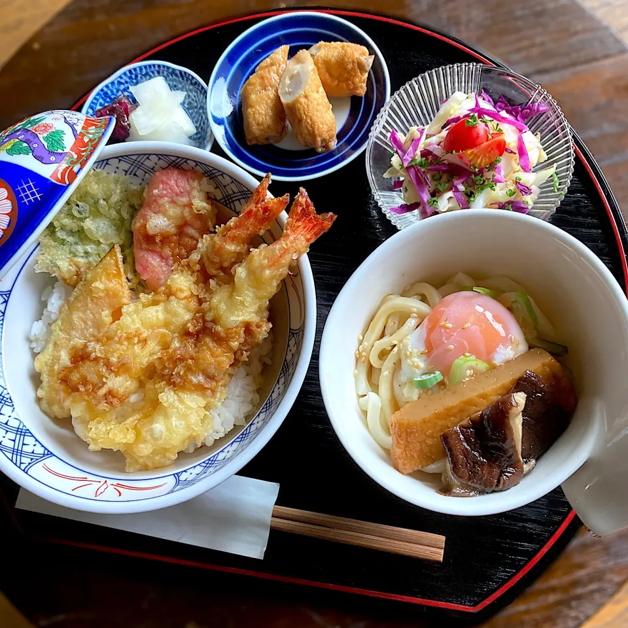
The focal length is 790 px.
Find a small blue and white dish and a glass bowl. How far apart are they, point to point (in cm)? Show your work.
Small blue and white dish: pixel (288, 148), depth ≈ 48.3 cm
Glass bowl: pixel (427, 106), depth ≈ 47.6 cm
Offset across the image ≈ 8.7 cm
Depth offset = 48.3 - 47.6 = 0.7 cm
Straight-line distance = √(offset across the image² + depth offset²) = √(8.7² + 0.7²) = 8.7 cm
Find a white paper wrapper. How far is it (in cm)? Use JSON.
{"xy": [192, 519], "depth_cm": 42.1}
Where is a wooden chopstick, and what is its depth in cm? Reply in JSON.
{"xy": [359, 533], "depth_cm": 41.9}
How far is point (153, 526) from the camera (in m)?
0.421
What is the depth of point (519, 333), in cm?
37.6
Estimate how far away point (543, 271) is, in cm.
37.2
